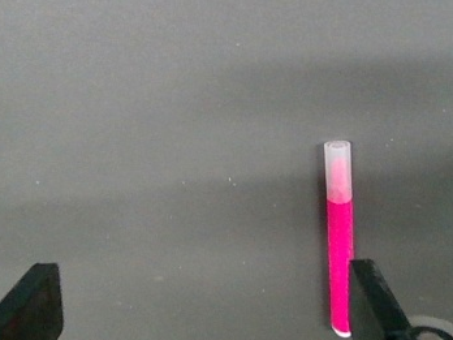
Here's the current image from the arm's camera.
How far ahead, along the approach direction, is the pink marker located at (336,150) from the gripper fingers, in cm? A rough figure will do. 14 centimeters.
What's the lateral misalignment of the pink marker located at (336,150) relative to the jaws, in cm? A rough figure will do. 7 centimeters to the right.
